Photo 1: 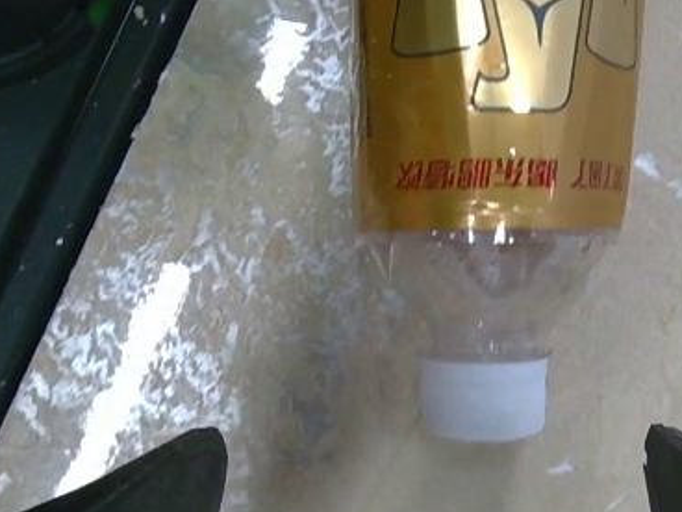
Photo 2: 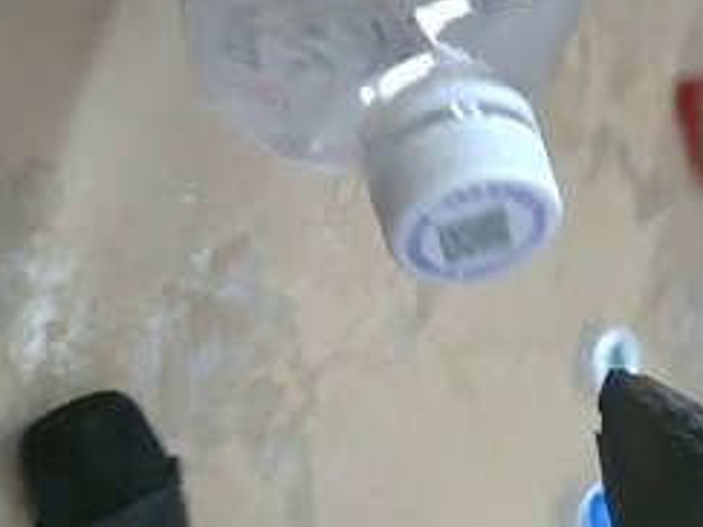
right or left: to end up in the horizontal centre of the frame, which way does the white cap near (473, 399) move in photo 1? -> left
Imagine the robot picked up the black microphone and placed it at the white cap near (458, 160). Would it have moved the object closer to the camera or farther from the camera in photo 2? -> closer
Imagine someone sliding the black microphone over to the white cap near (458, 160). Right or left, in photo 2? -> right
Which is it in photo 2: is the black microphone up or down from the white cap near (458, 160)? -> down
